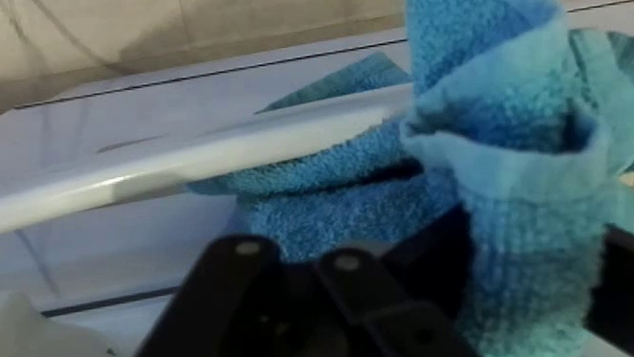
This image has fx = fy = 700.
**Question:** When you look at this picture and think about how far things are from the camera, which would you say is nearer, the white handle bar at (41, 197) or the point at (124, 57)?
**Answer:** Looks like the white handle bar at (41, 197).

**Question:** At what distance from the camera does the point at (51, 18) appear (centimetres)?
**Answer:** It's 103.3 cm away.

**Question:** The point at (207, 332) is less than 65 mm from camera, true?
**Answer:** No.

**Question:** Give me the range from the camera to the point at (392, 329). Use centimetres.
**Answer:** It's about 9.5 cm away.

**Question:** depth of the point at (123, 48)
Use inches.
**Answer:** The camera is 41.2 in from the point at (123, 48).

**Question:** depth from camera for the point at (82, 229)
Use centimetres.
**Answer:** Looks like 33.3 cm.

